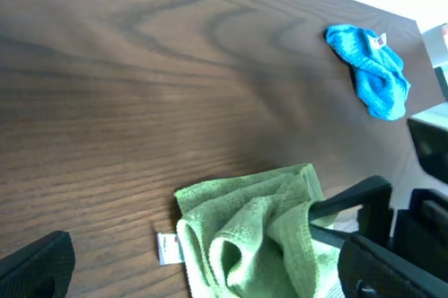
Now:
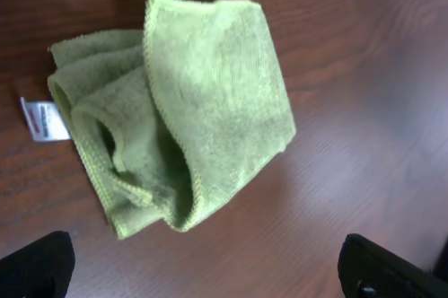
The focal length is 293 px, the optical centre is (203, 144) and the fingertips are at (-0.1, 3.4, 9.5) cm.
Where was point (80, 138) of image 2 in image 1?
[201, 263]
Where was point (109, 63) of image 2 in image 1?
[218, 207]
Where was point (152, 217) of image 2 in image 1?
out of view
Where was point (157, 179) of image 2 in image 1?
[247, 291]
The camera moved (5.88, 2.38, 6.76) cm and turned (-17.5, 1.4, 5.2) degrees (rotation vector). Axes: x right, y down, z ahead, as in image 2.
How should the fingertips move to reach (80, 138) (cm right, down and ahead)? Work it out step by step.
In image 1: (201, 263)
Lens distortion: small
With the camera's turn undone = (201, 263) rotated by (17.5, -1.4, -5.2) degrees = (200, 168)
Shift in x = 200 - 80 = 120 px
Pixels from centre = 200 - 203 = -3 px
Depth = (focal length × move right - pixels from centre × move ahead) / shift = (293 × 5.88 - (-3) × 6.76) / 120 = (1722.84 - (-20.28)) / 120 = 1743.12 / 120 = 14.5 cm
Right of the camera = (x - centre x) × depth / focal length = (80 - 203) × 14.5 / 293 = -6.1 cm
Down from the camera = (y - centre y) × depth / focal length = (138 - 144) × 14.5 / 293 = -0.3 cm
From the fingertips = (right, down, depth) - fingertips = (-6.1, -0.3, 14.5) - (-0.1, 3.4, 9.5) = (-6.0, -3.7, 5.0) cm
Between the fingers? no
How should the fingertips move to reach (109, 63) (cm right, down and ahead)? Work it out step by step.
In image 1: (218, 207)
Lens distortion: small
With the camera's turn undone = (218, 207) rotated by (17.5, -1.4, -5.2) degrees = (212, 115)
Shift in x = 212 - 109 = 103 px
Pixels from centre = 212 - 203 = 9 px
Depth = (focal length × move right - pixels from centre × move ahead) / shift = (293 × 5.88 - 9 × 6.76) / 103 = (1722.84 - 60.84) / 103 = 1662 / 103 = 16.1 cm
Right of the camera = (x - centre x) × depth / focal length = (109 - 203) × 16.1 / 293 = -5.2 cm
Down from the camera = (y - centre y) × depth / focal length = (63 - 144) × 16.1 / 293 = -4.5 cm
From the fingertips = (right, down, depth) - fingertips = (-5.2, -4.5, 16.1) - (-0.1, 3.4, 9.5) = (-5.1, -7.9, 6.6) cm
Between the fingers? no
